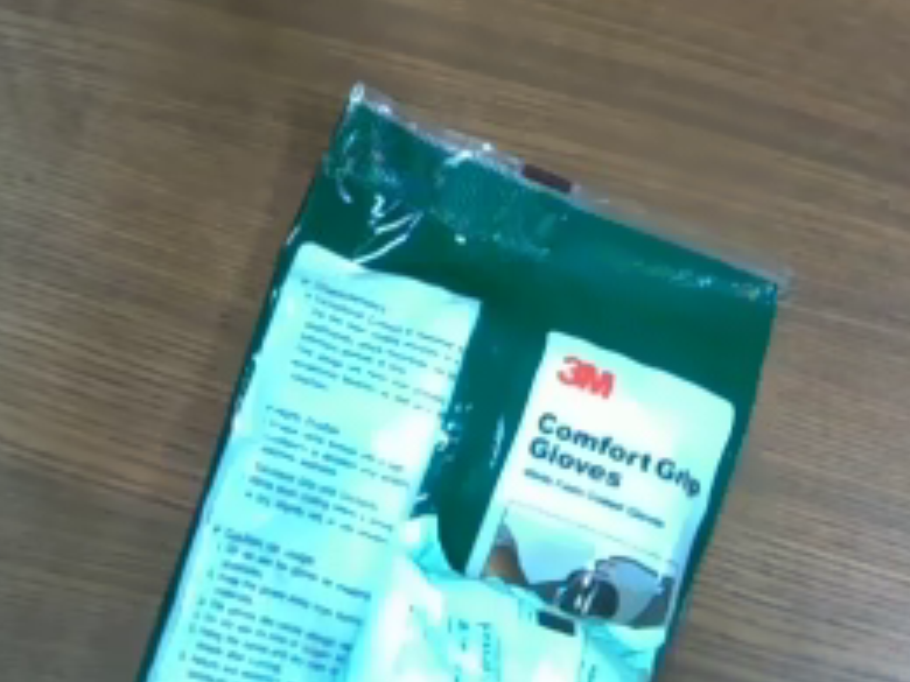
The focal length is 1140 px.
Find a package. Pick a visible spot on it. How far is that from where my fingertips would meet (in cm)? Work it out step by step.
Where the fingertips would meet: pixel (322, 680), depth ≈ 9.5 cm
Package: pixel (495, 393), depth ≈ 30.0 cm
Forward = object depth - fingertip depth = 30.0 - 9.5 = 20.5 cm
Right of the fingertips ≈ 4.4 cm
Down from the fingertips ≈ -0.3 cm
Distance = √(forward² + right² + down²) = √(20.5² + 4.4² + (-0.3)²) = 21.0 cm
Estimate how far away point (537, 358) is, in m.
0.303
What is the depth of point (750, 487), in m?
0.323
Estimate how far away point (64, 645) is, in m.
0.293
